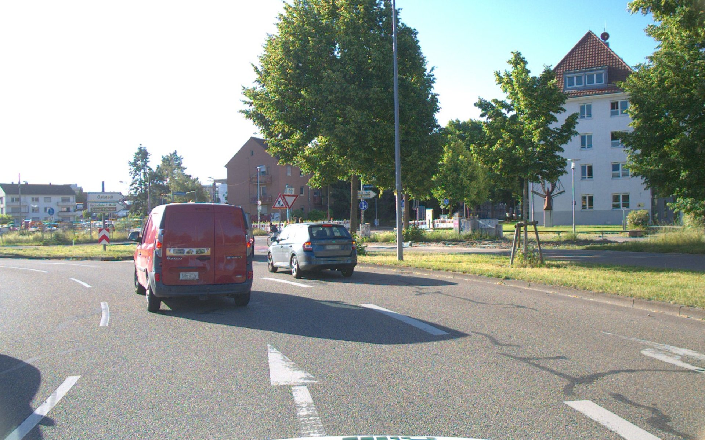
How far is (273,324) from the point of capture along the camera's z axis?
28.3 feet

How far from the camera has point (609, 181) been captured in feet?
178

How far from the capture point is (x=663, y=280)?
1250 centimetres

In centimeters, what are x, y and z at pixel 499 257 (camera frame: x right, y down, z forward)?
(448, 125, 1880)

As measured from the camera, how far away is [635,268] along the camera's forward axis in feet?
49.1

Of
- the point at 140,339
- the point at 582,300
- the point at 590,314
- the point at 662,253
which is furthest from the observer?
the point at 662,253

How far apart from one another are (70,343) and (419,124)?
17855 millimetres

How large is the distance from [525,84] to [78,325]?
1221 centimetres

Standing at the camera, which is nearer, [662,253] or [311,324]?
[311,324]

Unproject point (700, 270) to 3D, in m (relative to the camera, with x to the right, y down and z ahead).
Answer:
(8.11, 1.24, 14.07)

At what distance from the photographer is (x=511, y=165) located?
1660cm

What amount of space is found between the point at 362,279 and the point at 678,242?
488 inches

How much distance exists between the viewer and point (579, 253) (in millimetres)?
20380

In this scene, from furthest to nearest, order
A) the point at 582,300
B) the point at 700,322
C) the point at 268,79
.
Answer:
the point at 268,79 > the point at 582,300 > the point at 700,322

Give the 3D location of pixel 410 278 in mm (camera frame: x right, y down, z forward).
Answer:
(1307, 1496, 14891)

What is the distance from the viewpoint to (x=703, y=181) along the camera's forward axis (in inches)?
784

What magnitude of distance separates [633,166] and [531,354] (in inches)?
733

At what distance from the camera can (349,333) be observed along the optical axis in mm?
7932

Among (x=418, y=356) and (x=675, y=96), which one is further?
(x=675, y=96)

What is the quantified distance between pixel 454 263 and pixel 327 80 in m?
8.27

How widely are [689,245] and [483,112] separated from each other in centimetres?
836

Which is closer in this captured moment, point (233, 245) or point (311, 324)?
point (311, 324)

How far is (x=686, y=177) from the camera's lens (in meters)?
20.7
